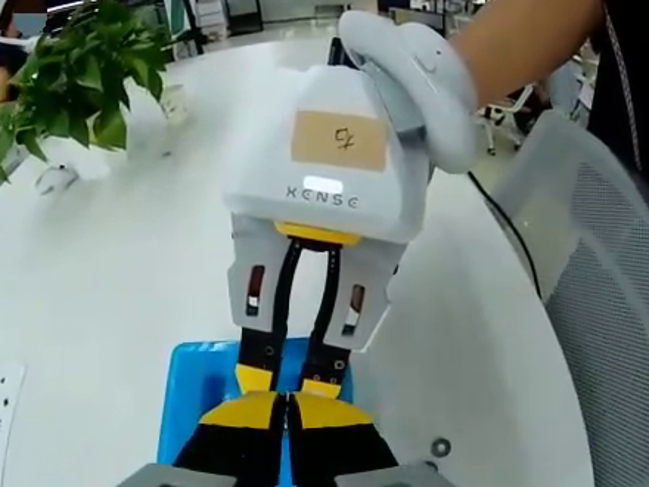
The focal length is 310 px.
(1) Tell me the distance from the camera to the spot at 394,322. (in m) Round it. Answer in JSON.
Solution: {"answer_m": 0.26}
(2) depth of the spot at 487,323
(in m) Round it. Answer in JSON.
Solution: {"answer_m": 0.26}
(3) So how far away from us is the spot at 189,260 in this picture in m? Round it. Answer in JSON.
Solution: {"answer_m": 0.32}
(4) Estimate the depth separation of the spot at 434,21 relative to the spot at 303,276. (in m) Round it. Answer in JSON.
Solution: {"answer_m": 3.47}
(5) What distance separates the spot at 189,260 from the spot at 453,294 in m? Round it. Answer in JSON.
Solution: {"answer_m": 0.28}
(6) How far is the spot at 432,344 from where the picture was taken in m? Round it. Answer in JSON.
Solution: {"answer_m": 0.25}
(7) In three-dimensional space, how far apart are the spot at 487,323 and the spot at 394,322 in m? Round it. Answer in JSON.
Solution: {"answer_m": 0.09}
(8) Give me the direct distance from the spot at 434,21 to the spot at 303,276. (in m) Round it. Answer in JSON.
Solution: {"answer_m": 5.27}
